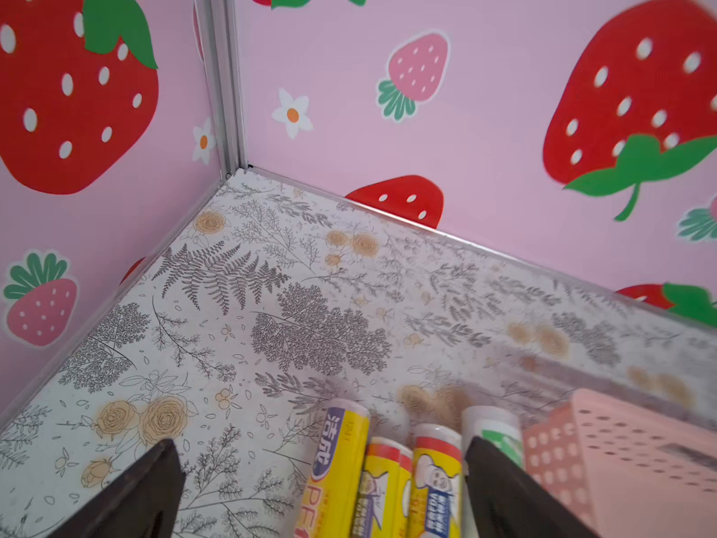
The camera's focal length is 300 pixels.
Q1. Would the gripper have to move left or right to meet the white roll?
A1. right

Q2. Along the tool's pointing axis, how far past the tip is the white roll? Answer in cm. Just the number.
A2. 11.0

